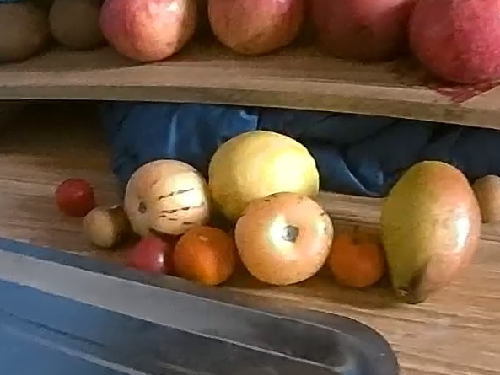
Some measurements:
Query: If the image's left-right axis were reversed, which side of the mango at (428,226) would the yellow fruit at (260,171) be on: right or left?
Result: right
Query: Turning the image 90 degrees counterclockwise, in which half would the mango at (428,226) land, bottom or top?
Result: top
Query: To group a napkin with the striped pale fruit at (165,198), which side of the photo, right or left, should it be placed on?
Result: left
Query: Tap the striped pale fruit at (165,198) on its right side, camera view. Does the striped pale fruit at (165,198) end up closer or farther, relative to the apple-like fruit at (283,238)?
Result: farther
